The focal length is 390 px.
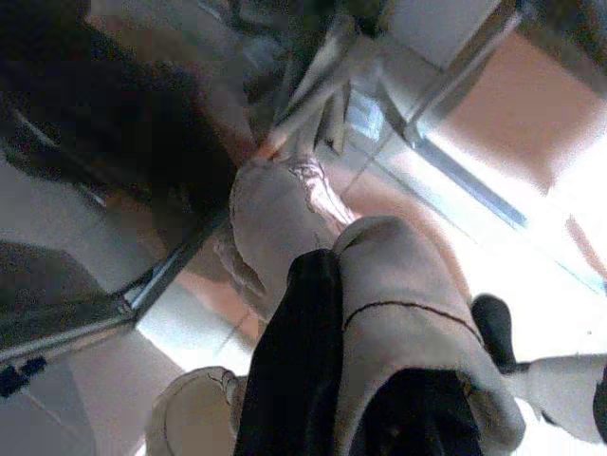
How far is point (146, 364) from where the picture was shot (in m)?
0.57

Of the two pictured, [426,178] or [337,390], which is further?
[426,178]

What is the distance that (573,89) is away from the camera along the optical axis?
2.297 ft

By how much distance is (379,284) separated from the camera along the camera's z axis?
0.07 meters

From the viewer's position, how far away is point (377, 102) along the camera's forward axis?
0.70 m

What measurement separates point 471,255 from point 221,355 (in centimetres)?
47.0

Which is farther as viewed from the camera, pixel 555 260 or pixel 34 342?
pixel 555 260

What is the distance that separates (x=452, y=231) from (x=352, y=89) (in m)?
0.31

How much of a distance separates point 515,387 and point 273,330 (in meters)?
0.62

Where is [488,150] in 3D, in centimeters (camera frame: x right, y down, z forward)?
(32.6, -13.7, 69.4)

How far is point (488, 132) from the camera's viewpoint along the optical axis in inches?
27.37

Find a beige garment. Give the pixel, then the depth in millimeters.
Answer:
(398, 303), 66 millimeters

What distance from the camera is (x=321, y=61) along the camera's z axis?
698mm

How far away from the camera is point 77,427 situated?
14.18 inches

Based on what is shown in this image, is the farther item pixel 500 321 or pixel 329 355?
pixel 500 321

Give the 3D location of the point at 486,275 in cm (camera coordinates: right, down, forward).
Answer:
(31.6, 8.6, 68.4)

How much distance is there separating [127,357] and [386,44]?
67.1 centimetres

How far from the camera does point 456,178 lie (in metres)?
0.69
